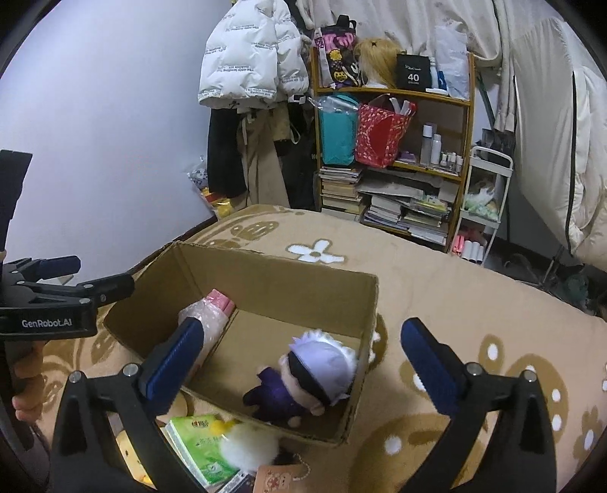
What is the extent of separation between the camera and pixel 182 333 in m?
0.085

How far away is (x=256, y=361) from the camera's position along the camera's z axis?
0.824 feet

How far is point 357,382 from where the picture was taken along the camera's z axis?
0.135 meters

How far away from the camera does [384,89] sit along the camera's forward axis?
2.427ft

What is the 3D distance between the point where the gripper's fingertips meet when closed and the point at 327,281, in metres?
0.095

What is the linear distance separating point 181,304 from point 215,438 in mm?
190

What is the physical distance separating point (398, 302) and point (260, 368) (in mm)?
210

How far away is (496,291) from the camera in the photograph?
307 millimetres

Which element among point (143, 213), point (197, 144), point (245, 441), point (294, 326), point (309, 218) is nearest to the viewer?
point (245, 441)

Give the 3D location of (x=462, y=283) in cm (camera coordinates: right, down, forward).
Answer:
(27.7, 5.5, 33.3)

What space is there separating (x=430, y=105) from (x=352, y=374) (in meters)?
1.162

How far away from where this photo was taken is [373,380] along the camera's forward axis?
224 millimetres

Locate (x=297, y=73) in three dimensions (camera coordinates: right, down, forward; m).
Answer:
(-0.020, -0.732, 0.754)

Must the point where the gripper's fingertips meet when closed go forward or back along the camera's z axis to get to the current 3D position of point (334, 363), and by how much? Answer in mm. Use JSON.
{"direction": "forward", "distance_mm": 62}

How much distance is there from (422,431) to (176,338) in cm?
24.7

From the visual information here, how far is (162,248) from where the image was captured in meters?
1.148

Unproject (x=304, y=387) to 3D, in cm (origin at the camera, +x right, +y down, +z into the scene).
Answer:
(0.2, 12.1, 18.3)

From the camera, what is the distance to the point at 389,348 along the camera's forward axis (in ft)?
0.837

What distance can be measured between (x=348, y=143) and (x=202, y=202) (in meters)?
0.875

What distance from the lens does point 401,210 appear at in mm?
1035

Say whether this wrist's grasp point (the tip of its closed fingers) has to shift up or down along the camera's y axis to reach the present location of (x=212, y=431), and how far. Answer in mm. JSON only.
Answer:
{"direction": "down", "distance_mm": 123}

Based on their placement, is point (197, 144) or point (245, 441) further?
point (197, 144)

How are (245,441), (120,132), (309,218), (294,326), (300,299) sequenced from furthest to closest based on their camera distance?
(120,132) > (309,218) > (294,326) > (300,299) > (245,441)

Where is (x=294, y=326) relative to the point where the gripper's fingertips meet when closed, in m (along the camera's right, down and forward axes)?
(-0.012, 0.059, 0.158)

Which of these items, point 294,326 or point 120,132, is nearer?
point 294,326

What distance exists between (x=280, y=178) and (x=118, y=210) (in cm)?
83.9

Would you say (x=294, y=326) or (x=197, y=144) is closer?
(x=294, y=326)
